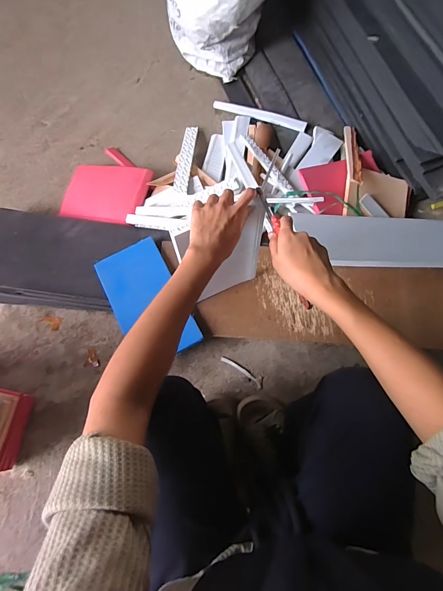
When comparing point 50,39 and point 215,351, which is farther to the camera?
point 50,39

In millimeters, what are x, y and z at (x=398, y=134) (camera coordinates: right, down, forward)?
(439, -399, 786)

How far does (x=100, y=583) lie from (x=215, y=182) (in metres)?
0.80

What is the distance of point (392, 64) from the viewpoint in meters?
0.75

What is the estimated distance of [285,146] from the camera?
90.7 cm

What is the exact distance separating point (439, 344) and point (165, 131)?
0.92m

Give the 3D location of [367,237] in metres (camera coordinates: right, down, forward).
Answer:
(0.366, -0.144, 0.791)

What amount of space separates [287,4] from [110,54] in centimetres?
63.6

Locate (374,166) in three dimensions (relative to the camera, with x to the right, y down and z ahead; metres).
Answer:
(0.406, -0.342, 0.838)

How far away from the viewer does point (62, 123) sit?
3.129 ft

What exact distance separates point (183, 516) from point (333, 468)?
0.614 feet

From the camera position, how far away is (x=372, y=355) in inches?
13.63

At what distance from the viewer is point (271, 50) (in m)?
1.04

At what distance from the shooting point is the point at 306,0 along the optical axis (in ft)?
3.52

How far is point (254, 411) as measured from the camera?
2.241 feet

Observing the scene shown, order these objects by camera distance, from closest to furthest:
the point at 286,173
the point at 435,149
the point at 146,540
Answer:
1. the point at 146,540
2. the point at 435,149
3. the point at 286,173

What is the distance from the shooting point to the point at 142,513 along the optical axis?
23.1cm

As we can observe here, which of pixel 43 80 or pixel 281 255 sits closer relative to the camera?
pixel 281 255

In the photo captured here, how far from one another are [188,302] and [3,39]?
1.33 metres

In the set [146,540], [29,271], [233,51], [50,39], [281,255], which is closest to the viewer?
[146,540]

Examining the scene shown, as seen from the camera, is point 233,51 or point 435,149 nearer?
point 435,149

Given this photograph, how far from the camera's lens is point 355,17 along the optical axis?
2.628 feet

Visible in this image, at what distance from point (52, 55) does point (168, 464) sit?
130.6 centimetres
